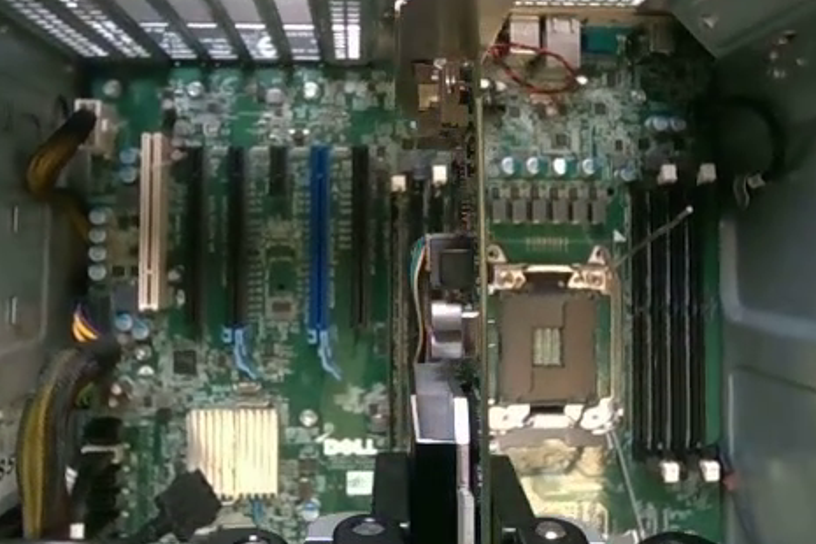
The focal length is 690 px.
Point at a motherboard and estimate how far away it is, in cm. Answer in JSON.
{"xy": [267, 200], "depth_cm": 35.0}
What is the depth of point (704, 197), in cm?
35.3
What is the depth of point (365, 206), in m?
0.35
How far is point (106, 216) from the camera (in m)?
0.34
